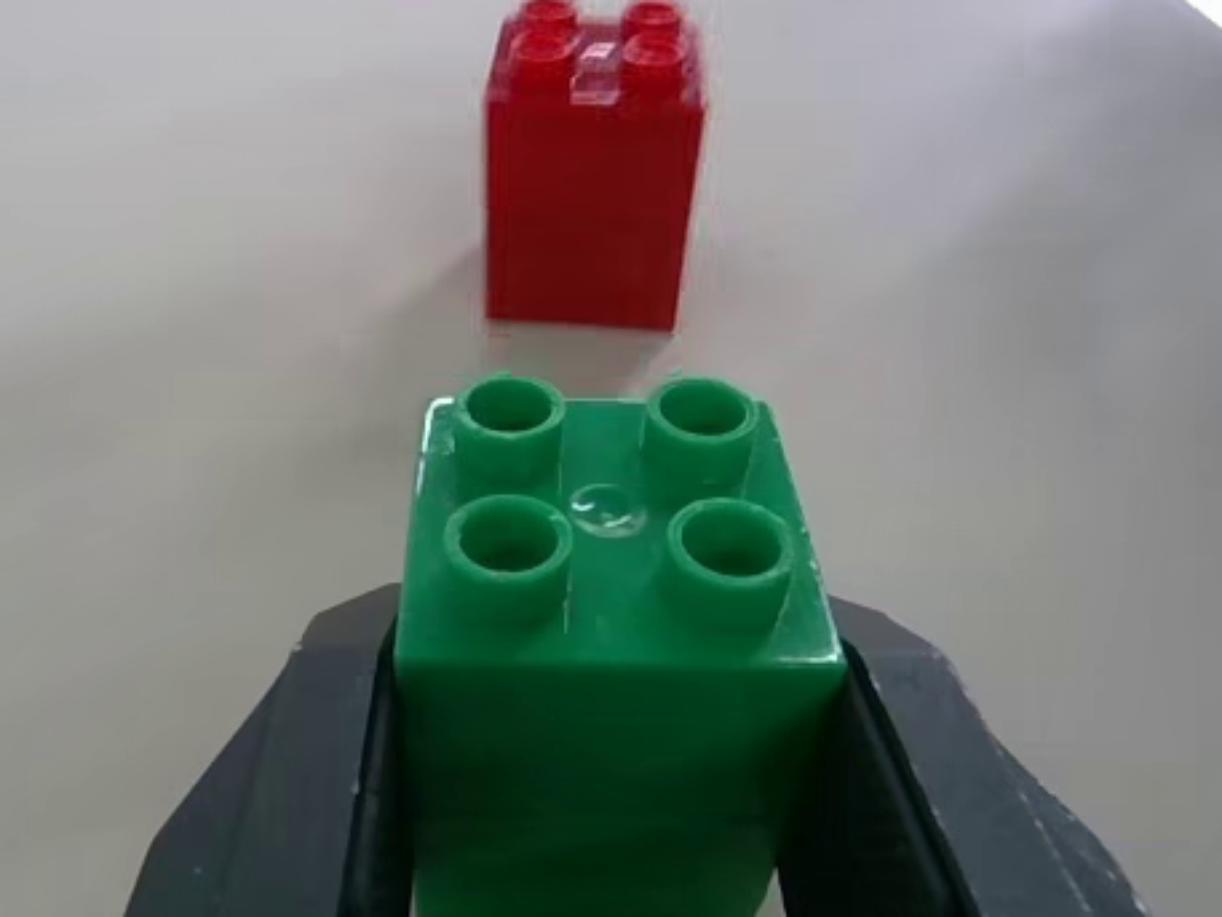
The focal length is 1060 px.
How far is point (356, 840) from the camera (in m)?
0.06
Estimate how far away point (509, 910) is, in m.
0.09
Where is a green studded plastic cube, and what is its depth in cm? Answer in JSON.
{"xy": [619, 685], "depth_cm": 7.6}
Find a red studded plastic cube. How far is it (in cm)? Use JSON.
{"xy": [586, 167], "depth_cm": 16.0}
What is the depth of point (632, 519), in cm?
8.7
